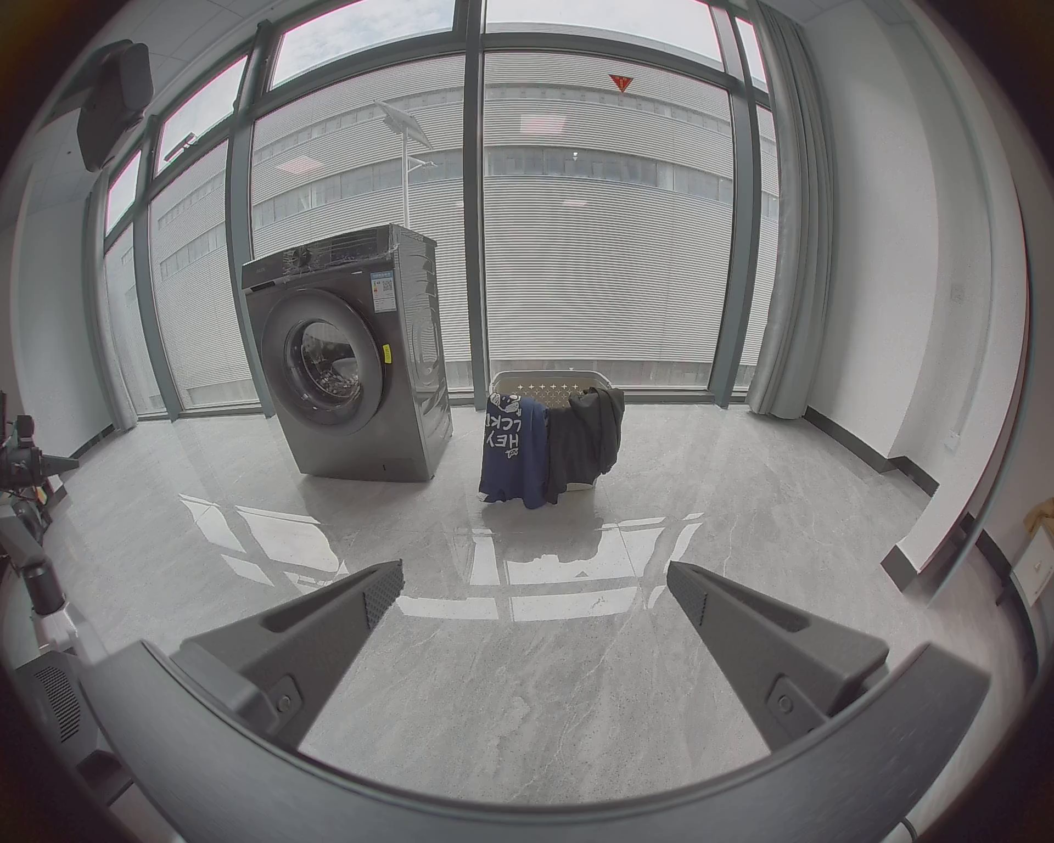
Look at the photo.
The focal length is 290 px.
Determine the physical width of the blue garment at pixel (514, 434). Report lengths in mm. 184 mm
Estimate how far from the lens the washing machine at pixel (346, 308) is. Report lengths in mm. 678 mm
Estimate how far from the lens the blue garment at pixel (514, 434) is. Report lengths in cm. 80.1 cm
